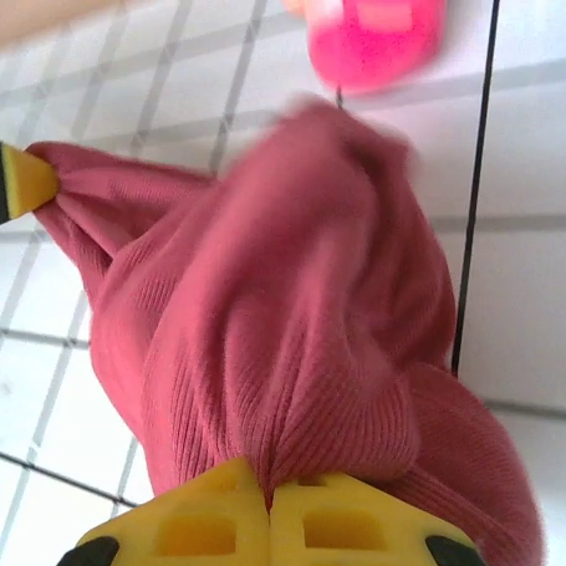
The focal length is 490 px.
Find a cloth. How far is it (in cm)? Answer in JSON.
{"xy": [273, 299], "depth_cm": 11.1}
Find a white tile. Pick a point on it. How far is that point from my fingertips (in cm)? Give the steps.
Where the fingertips would meet: pixel (268, 485), depth ≈ 9.3 cm
White tile: pixel (560, 329), depth ≈ 23.6 cm
Ahead = object depth - fingertip depth = 23.6 - 9.3 = 14.3 cm
Right of the fingertips ≈ 14.5 cm
Down from the fingertips ≈ -2.2 cm
Total distance = √(ahead² + right² + down²) = √(14.3² + 14.5² + (-2.2)²) = 20.5 cm
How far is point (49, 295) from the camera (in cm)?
44.0
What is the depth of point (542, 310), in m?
0.243
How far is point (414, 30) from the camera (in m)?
0.286
